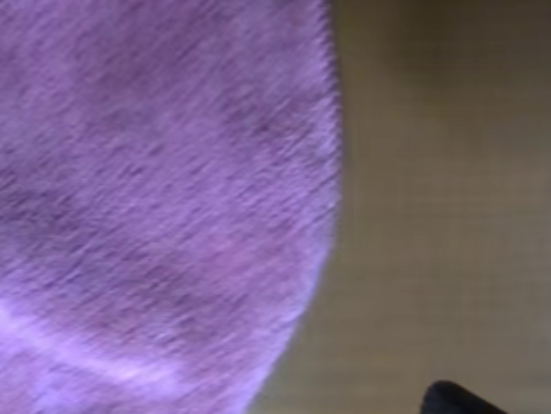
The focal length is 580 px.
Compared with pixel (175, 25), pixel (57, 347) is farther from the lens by 2.7 cm.
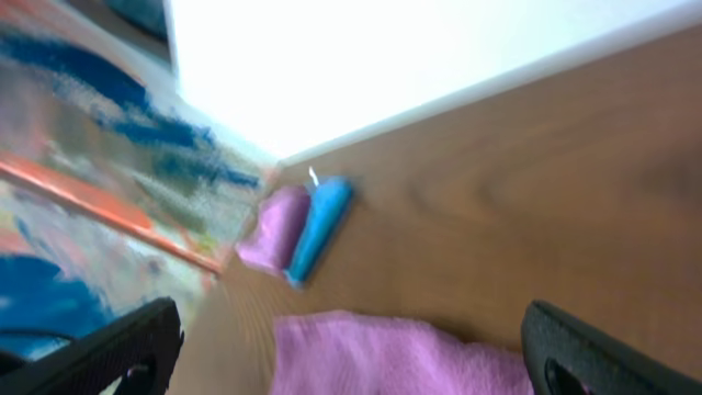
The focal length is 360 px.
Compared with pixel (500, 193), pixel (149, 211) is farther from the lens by 90.6 cm.
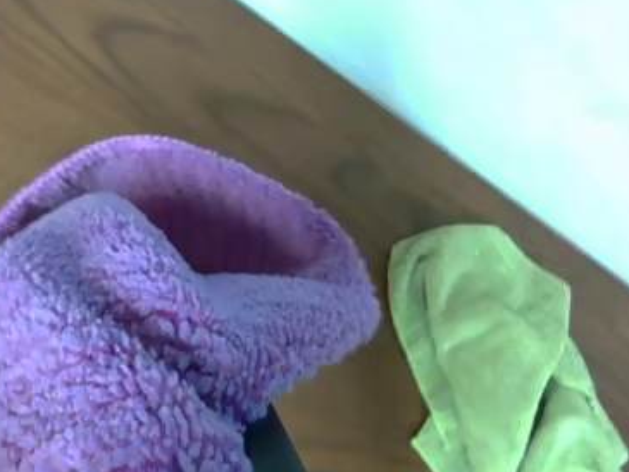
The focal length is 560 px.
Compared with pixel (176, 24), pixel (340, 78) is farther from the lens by 7.8 cm.
